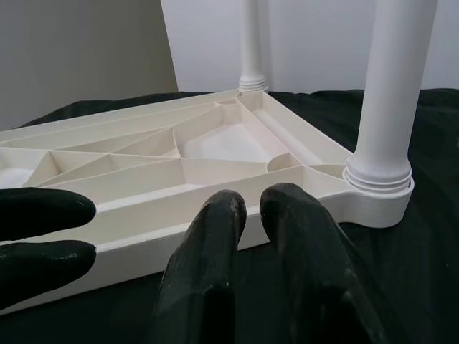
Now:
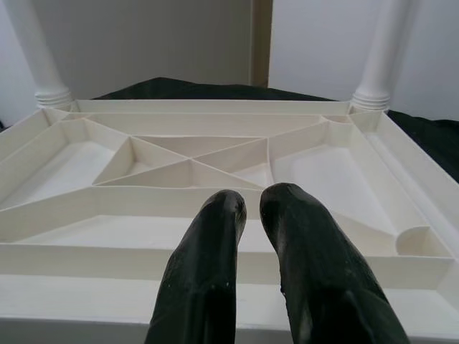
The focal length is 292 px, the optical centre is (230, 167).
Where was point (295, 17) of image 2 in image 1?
[185, 29]
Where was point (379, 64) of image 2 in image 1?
[252, 55]
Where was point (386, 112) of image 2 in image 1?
[266, 91]
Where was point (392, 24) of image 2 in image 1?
[252, 24]
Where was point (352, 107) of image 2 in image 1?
[240, 92]
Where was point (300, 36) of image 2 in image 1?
[194, 43]
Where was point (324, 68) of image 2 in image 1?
[218, 67]
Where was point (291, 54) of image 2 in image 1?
[190, 60]
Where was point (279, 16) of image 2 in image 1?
[173, 29]
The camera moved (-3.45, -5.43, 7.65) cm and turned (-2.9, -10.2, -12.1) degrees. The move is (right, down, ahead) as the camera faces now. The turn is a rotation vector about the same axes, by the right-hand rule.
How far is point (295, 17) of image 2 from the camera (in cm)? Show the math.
Match in image 1: (185, 29)
Lens distortion: small
With the camera's turn undone = (185, 29) rotated by (2.9, 10.2, 12.1) degrees = (269, 10)
Disparity in x = 269 - 295 = -26 px
Pixels from centre = 269 - 230 = 39 px
Depth = (focal length * move right - pixels from centre * move ahead) / disparity = (292 * (-3.45) - 39 * 7.65) / (-26) = (-1007.4 - 298.35) / (-26) = -1305.75 / (-26) = 50.2 cm
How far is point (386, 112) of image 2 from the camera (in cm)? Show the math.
Match in image 1: (266, 91)
Lens distortion: small
With the camera's turn undone = (266, 91) rotated by (2.9, 10.2, 12.1) degrees = (339, 87)
Disparity in x = 339 - 386 = -47 px
Pixels from centre = 339 - 230 = 109 px
Depth = (focal length * move right - pixels from centre * move ahead) / disparity = (292 * (-3.45) - 109 * 7.65) / (-47) = (-1007.4 - 833.85) / (-47) = -1841.25 / (-47) = 39.2 cm
